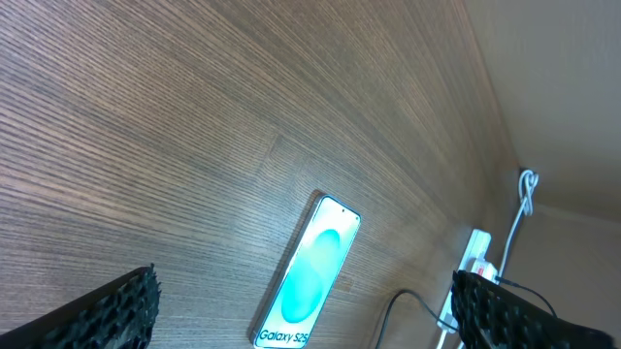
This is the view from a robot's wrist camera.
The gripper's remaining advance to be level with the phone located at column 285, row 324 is 12.6 centimetres.
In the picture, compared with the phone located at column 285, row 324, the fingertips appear higher.
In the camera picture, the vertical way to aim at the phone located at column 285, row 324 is down.
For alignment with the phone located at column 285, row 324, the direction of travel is left.
